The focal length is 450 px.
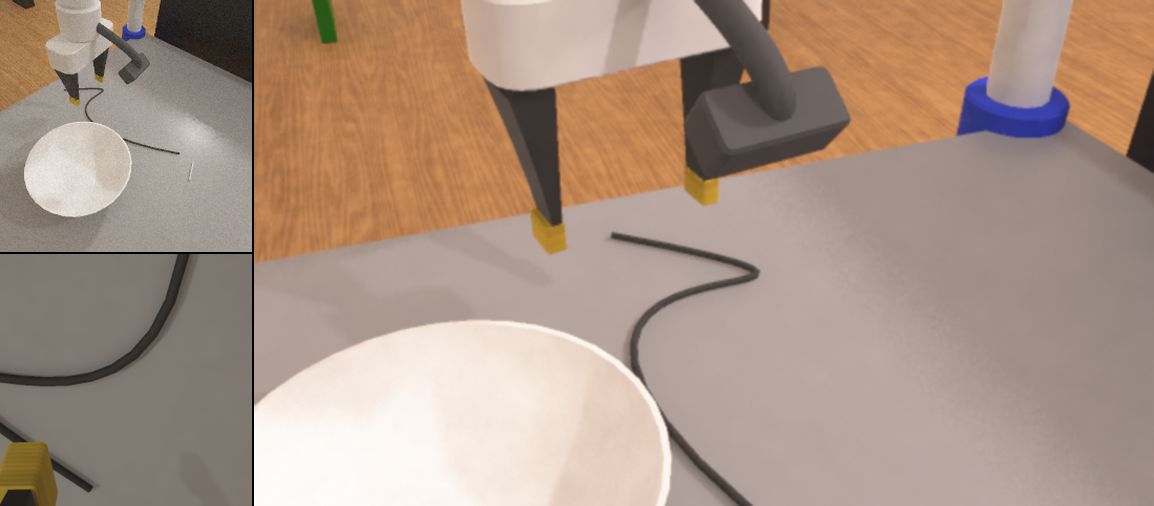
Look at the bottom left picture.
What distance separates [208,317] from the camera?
8.16 inches

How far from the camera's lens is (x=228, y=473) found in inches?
10.65

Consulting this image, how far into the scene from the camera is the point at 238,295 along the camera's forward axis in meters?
0.20

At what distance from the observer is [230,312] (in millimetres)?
205

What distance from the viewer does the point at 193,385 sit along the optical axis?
0.757 ft

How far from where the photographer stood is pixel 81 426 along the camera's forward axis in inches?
9.85

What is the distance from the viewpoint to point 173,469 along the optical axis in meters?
0.27

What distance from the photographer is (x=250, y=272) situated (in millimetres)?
194
